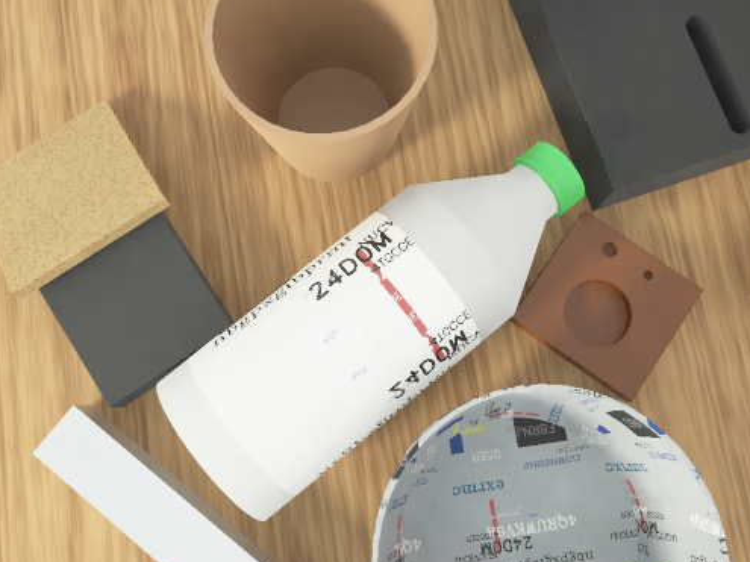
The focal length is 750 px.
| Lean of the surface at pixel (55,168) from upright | 70° |
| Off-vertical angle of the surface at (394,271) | 80° |
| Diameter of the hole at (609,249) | 0.3in |
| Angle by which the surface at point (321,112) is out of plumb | 90° |
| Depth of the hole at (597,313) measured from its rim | 0.3in |
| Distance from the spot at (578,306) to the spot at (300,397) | 5.6in |
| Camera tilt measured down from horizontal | 80° |
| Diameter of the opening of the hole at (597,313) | 1.2in |
